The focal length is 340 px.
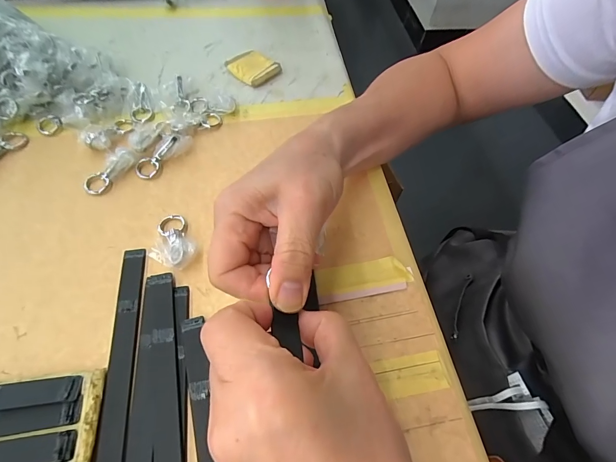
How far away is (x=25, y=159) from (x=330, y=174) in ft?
0.967

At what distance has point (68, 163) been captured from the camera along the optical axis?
0.312 metres

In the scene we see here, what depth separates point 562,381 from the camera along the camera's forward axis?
20.8 centimetres

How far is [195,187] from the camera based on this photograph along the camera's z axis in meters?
0.304

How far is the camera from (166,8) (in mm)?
456

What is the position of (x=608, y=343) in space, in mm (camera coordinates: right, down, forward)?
(166, 62, 185)

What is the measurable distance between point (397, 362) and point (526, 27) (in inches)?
10.90

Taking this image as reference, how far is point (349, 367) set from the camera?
0.496ft

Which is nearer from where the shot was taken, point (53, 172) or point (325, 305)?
point (325, 305)

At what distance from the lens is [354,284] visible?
0.255m

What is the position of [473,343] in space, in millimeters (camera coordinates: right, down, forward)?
(149, 101, 303)

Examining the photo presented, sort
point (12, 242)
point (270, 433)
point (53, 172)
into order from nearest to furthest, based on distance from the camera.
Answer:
point (270, 433) → point (12, 242) → point (53, 172)

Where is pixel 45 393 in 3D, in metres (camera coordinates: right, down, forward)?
(-0.157, 0.097, 0.201)

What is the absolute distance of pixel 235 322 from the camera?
143 mm

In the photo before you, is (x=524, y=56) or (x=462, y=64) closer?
(x=524, y=56)

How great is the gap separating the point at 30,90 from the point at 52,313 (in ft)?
0.722

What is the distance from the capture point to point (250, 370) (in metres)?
0.127

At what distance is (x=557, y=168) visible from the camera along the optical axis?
8.65 inches

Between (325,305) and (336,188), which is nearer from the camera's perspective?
(336,188)

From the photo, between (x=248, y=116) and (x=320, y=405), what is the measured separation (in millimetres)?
302

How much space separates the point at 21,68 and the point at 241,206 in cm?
28.2

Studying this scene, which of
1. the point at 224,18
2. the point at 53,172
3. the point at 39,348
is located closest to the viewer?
the point at 39,348

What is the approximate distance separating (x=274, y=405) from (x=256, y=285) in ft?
0.278
